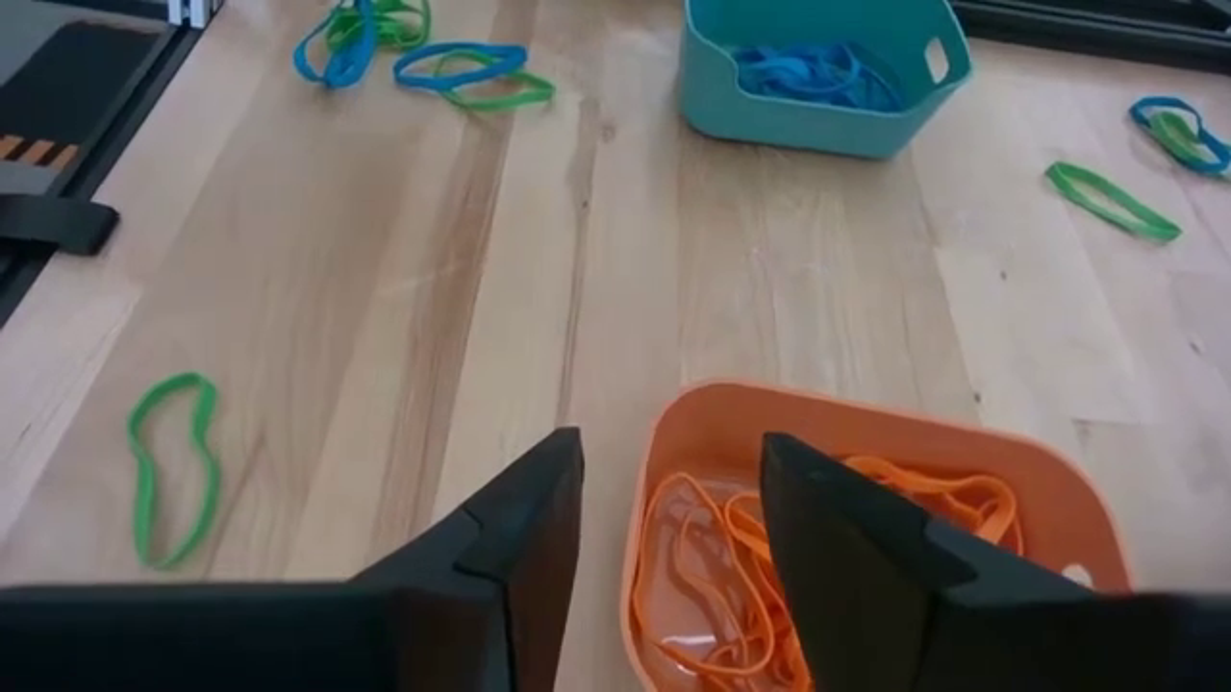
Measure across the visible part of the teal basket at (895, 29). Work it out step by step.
Real span ~ 14.8 cm
Edges: (681, 79), (966, 79)
Span in pixels = 966 - 681 = 285 px
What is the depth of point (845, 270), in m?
0.32
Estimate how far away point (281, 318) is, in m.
0.27
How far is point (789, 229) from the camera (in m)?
0.33
